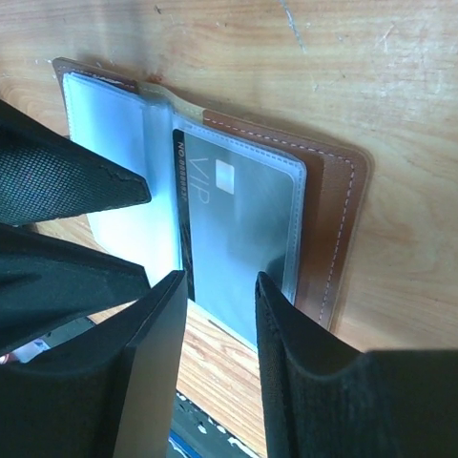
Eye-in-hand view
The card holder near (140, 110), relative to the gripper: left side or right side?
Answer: left
